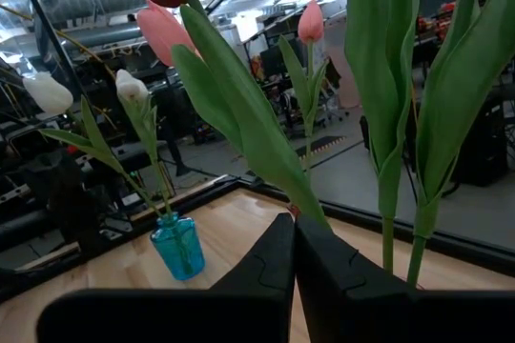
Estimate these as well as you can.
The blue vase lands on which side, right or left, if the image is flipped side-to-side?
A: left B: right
B

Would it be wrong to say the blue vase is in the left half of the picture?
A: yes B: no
B

